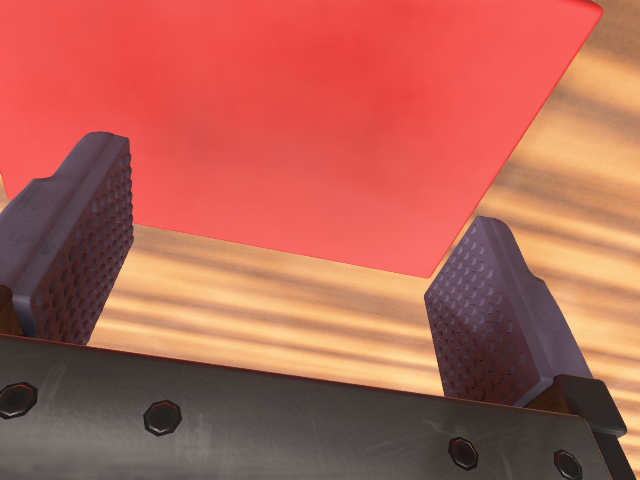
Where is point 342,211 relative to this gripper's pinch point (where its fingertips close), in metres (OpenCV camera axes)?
(0.015, -0.008, 0.045)

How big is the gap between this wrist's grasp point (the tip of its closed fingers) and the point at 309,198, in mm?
43

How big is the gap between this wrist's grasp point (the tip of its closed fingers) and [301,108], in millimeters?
43

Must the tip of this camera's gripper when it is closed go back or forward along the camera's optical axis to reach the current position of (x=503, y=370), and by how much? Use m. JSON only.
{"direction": "back", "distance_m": 0.030}

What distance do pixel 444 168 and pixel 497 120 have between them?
0.024m

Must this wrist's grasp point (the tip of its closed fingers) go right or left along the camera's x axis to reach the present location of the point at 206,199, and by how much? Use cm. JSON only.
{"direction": "left", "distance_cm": 3.8}

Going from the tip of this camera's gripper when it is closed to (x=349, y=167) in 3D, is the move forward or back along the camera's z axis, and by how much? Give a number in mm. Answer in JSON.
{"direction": "forward", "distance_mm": 31}

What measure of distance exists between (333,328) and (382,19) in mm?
227

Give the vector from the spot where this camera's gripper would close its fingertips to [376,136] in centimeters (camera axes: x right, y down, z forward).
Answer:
(2.6, -3.2, 2.2)

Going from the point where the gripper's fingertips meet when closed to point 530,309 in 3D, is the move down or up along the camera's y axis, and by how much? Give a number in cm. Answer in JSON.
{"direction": "down", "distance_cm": 1.9}

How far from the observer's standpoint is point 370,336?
323 millimetres

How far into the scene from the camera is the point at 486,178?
16.5 cm

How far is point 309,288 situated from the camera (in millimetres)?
286

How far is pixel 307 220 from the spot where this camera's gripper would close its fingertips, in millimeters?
49

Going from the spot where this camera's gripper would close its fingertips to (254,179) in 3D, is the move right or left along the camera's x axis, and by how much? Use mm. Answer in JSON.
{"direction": "left", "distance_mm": 18}

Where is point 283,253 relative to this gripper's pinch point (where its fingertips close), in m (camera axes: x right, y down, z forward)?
(-0.016, 0.011, 0.133)

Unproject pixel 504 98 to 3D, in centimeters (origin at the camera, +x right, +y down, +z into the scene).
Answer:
(6.0, -4.6, 14.4)

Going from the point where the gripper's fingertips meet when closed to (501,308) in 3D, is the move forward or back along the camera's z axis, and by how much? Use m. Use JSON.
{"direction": "back", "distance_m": 0.024}

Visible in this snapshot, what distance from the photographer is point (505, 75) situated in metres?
0.138

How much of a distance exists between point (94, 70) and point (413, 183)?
11.4 cm
